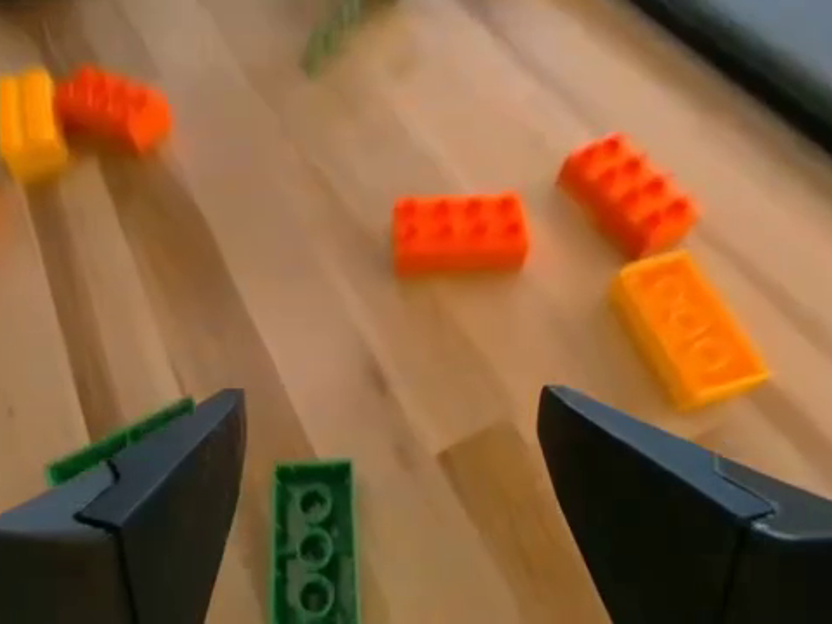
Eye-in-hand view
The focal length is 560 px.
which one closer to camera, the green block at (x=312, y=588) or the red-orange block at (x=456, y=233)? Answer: the green block
